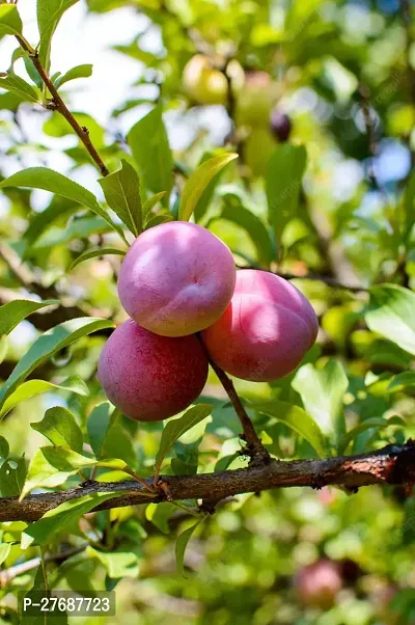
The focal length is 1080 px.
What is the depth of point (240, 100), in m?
0.86
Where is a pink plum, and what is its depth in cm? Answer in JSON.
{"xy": [176, 278], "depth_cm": 42.6}
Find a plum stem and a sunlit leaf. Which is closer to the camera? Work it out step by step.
Plum stem: at (242, 415), depth ~ 46.1 cm
Sunlit leaf: at (284, 185), depth ~ 62.6 cm
Compare the depths: 46.1 < 62.6
Closer: plum stem
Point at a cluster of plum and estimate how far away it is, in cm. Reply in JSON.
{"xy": [196, 323], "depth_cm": 42.7}
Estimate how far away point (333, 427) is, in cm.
53.2
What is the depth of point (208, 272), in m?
0.43
